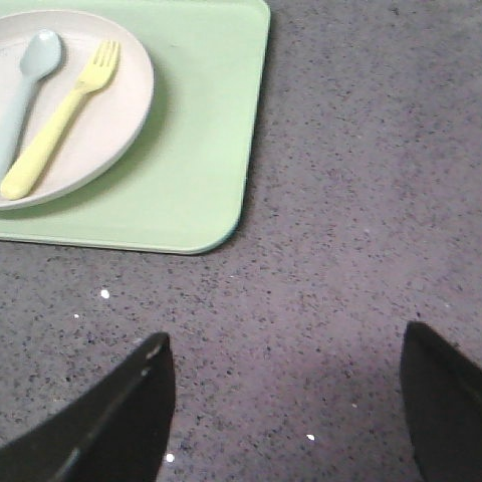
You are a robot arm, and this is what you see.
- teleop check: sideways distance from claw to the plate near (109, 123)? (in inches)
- Left 6 inches
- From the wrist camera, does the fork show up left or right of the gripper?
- Left
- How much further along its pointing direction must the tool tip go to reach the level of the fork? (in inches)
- Around 10 inches
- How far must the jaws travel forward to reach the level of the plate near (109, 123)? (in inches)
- Around 12 inches
